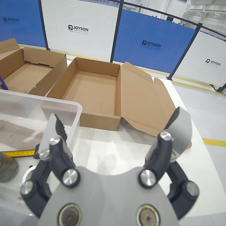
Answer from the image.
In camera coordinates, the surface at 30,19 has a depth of 179cm.
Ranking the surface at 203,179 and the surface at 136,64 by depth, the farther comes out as the surface at 136,64.
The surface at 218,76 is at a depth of 230cm.
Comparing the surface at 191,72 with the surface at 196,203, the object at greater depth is the surface at 191,72.
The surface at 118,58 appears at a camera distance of 227cm.
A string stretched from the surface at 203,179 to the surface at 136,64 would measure 247cm.
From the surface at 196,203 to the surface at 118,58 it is 252cm.
